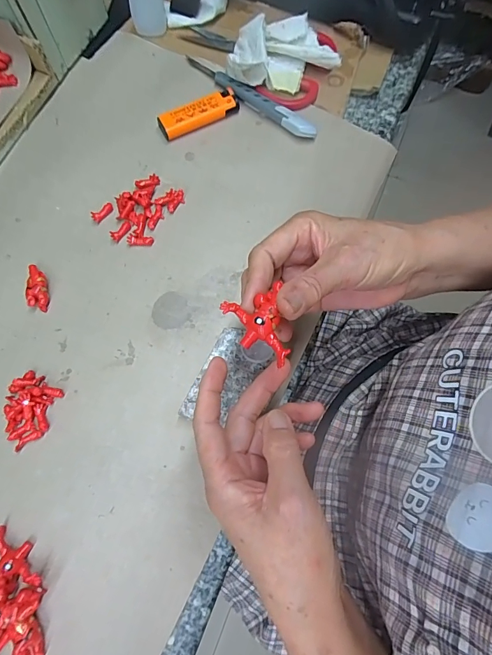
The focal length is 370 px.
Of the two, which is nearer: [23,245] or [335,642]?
[335,642]

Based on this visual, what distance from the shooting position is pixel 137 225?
346mm

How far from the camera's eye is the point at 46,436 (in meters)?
0.29

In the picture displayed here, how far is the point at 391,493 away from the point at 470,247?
17.1 centimetres

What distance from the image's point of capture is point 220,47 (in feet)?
1.34

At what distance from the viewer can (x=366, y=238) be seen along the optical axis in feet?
0.77

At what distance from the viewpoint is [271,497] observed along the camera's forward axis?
0.19m

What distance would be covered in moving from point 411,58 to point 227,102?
222mm

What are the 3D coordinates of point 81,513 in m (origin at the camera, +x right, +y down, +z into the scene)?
(-0.126, 0.142, 0.268)

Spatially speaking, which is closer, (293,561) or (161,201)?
(293,561)

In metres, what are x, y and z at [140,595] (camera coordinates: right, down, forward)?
(-0.077, 0.196, 0.255)

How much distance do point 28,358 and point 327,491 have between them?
28.6 centimetres

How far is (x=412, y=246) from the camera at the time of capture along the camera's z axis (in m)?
0.24

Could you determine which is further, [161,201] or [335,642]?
[161,201]

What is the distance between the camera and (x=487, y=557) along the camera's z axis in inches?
6.65

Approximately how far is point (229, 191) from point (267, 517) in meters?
0.29

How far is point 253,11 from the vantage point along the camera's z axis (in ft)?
1.41

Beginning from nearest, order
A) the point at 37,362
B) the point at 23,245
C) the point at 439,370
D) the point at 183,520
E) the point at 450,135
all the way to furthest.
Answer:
1. the point at 439,370
2. the point at 183,520
3. the point at 37,362
4. the point at 23,245
5. the point at 450,135

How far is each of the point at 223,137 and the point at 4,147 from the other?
21.7cm

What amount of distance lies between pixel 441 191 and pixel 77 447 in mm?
1417

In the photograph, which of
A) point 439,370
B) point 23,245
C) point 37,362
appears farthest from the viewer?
point 23,245

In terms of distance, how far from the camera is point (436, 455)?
208mm

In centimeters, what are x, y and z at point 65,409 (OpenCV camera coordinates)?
(-15.0, 6.9, 29.5)
